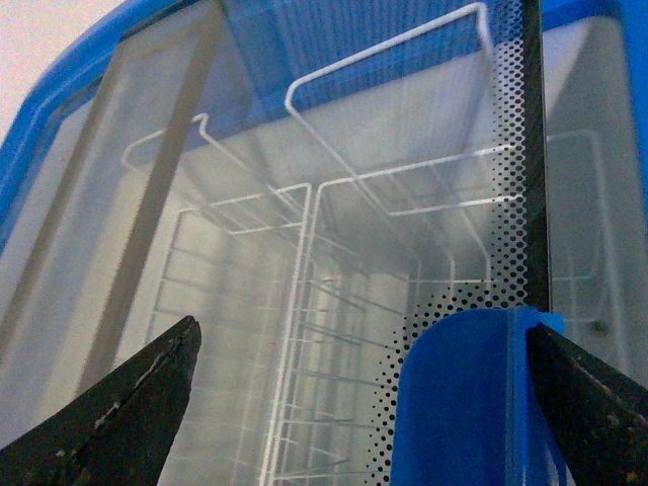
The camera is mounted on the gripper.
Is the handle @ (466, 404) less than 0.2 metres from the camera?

Yes.

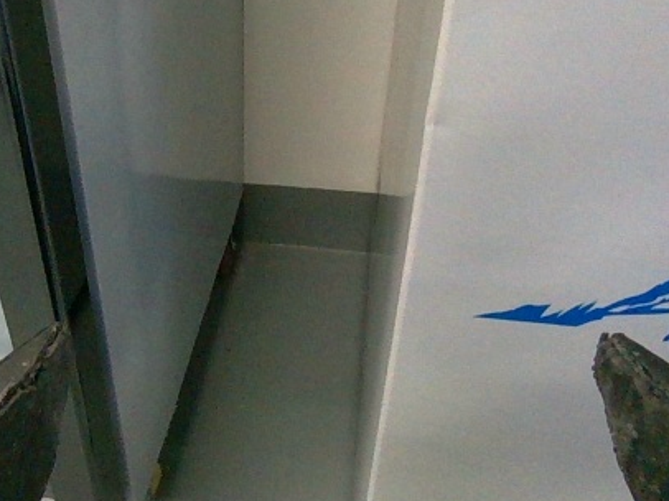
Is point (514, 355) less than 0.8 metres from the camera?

Yes.

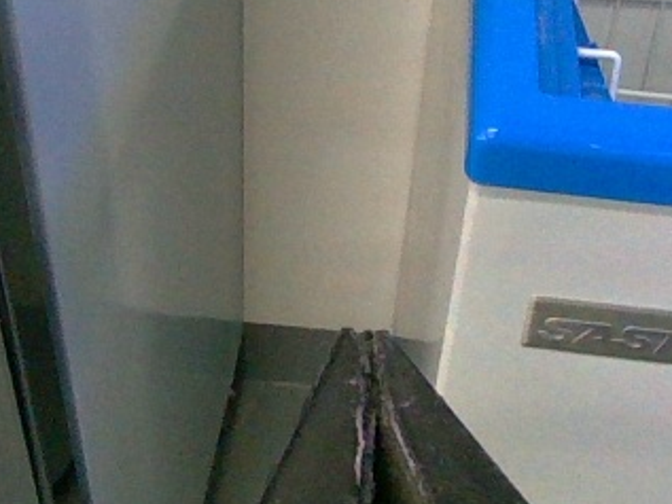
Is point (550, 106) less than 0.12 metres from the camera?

No.

